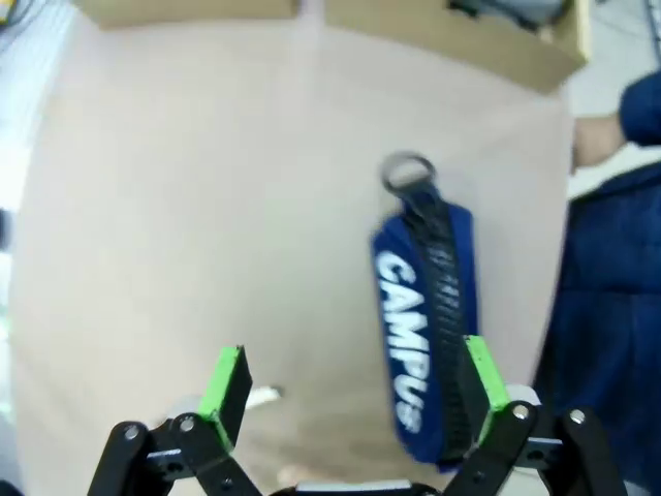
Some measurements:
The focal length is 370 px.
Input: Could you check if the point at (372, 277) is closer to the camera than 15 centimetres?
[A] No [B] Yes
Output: A
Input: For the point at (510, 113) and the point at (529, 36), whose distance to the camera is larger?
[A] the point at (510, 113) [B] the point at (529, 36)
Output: A
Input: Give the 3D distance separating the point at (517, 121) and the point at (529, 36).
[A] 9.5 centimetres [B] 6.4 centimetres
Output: A
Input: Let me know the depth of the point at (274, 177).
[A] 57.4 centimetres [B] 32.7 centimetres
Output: B
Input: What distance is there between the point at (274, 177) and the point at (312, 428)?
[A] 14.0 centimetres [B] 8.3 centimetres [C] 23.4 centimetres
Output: C
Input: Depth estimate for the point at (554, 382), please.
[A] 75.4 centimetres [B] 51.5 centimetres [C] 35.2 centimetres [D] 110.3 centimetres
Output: C
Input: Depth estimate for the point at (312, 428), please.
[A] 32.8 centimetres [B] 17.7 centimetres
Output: A
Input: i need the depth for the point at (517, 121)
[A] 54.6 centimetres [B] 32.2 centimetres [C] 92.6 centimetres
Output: B
